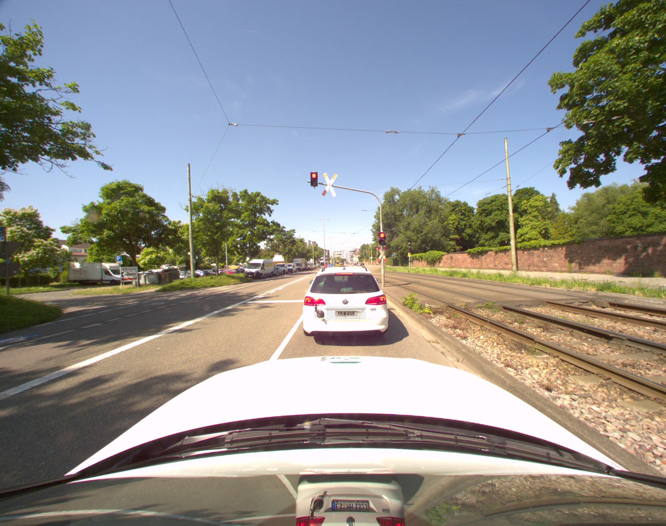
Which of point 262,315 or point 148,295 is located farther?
point 148,295

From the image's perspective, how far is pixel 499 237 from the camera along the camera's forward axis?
75.8 meters

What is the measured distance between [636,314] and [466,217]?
78713 mm

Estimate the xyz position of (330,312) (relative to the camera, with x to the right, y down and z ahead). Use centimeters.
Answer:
(-13, 88, 435)

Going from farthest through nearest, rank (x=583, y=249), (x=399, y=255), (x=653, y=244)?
(x=399, y=255) → (x=583, y=249) → (x=653, y=244)

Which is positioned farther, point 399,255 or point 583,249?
point 399,255

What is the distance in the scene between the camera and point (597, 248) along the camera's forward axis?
558 inches

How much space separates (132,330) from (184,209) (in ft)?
70.9

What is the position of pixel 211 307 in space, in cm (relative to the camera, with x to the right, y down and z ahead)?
(-474, 169, 937)

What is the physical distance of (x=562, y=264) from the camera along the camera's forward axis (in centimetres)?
1643

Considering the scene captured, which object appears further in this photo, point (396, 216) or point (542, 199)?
point (542, 199)

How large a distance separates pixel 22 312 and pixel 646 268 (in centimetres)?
2534

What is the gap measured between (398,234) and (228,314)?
169ft

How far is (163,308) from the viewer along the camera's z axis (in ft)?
32.1

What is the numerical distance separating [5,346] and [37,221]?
3809 cm

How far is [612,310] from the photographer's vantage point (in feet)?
22.8

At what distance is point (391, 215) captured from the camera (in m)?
55.1

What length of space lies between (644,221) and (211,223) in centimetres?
7351

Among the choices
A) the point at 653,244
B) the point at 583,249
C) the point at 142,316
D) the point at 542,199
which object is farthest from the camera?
the point at 542,199

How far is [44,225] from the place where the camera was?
3010 cm

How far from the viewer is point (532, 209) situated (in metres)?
68.7

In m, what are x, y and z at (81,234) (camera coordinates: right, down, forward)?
(-20.52, -2.12, 19.95)

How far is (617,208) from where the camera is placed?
52308mm
